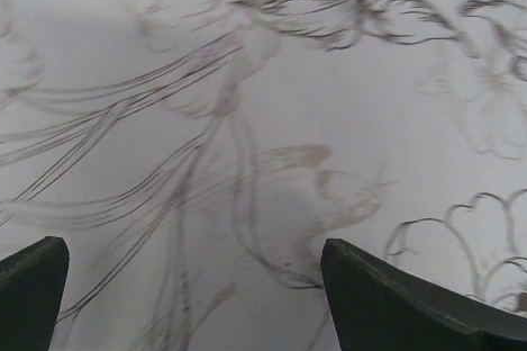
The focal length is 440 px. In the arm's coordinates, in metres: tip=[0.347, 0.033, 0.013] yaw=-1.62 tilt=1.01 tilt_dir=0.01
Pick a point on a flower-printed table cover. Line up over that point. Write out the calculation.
Flower-printed table cover: pixel (189, 99)
Going straight down, the gripper lands at: (183, 247)
Error right in the image ≈ 0.002 m
Error up in the image ≈ 0.054 m
Image right, in the arm's axes = (cos(yaw), sin(yaw)) = (cos(-1.62), sin(-1.62)) = (-0.049, -0.999)
Image up, in the arm's axes = (-sin(yaw), cos(yaw)) = (0.999, -0.049)
Move = error right × image right + error up × image up = 0.002 × (-0.049, -0.999) + 0.054 × (0.999, -0.049) = (0.054, -0.005) m
Goal = tip + move = (0.347, 0.033) + (0.054, -0.005) = (0.401, 0.028) m
Distance to move = √(0.054² + (-0.005)²) = 0.054 m
Lined up already (within 0.02 m)? 0.054 ≥ 0.02, so no
